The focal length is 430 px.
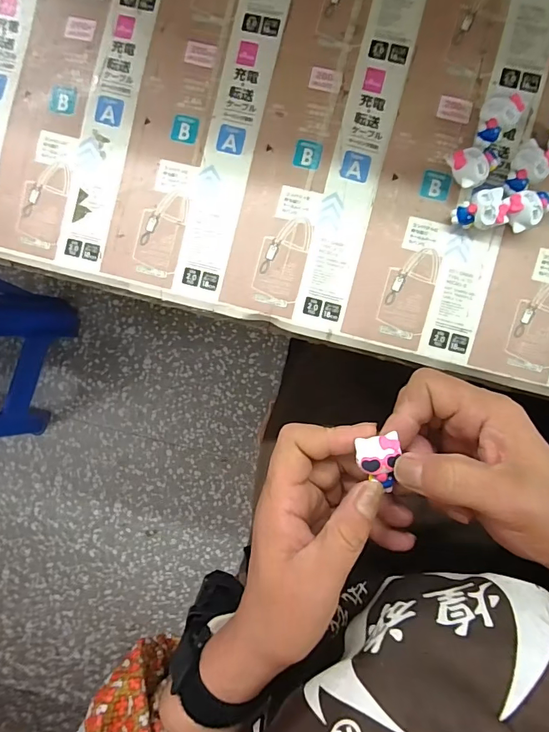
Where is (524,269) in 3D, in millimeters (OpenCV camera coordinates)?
(182, -70, 305)

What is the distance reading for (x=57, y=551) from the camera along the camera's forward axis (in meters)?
1.130

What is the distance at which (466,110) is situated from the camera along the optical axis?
1.001 feet

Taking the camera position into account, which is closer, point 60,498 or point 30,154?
point 30,154

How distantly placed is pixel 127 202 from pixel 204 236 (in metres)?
0.064

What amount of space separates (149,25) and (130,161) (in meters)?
0.100

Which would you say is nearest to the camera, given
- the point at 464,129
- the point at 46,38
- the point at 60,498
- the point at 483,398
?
the point at 483,398

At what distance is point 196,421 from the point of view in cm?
107.9

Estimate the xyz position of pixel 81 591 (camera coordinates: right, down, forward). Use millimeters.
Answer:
(-510, 599, 1131)

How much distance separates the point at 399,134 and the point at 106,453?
103.4 centimetres

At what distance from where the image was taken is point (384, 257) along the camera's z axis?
1.024 feet

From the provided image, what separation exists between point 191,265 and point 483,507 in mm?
253

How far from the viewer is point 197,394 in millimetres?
1073

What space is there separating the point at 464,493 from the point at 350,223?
0.204 meters

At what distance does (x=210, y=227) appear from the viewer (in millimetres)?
328

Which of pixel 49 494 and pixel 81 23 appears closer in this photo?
pixel 81 23

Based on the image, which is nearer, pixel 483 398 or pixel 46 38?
pixel 483 398

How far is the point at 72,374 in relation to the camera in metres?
1.115

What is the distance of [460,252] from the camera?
1.005ft

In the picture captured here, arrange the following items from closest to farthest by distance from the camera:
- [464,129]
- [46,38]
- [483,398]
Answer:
1. [483,398]
2. [464,129]
3. [46,38]

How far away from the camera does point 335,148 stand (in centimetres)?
31.1

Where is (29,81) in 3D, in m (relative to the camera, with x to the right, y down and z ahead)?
(-0.188, -0.219, 0.339)

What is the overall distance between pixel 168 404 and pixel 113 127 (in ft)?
2.671
